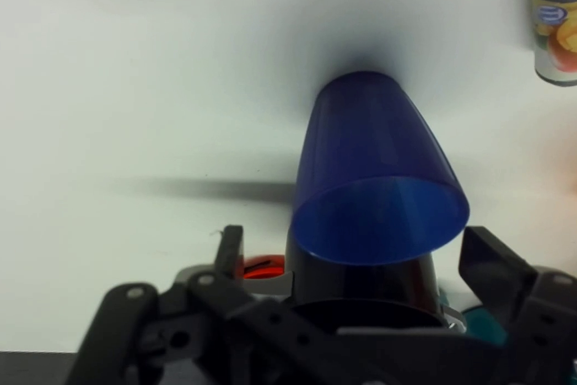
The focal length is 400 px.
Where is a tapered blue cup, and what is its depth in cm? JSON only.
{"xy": [382, 206], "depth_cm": 21.5}
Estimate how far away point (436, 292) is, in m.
0.274
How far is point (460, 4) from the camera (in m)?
0.180
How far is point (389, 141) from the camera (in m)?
0.166
